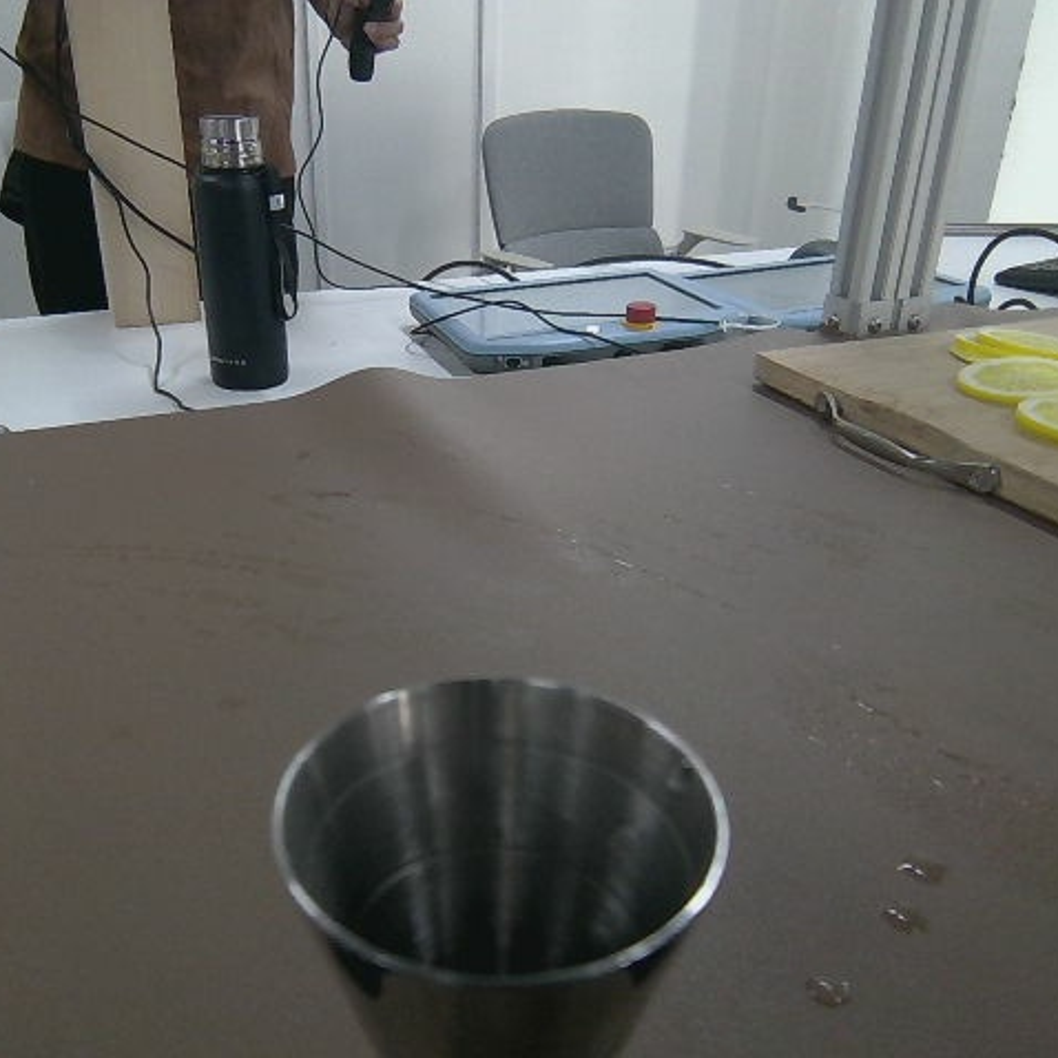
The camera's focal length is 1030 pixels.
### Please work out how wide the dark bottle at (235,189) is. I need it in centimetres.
Roughly 7.0 cm.

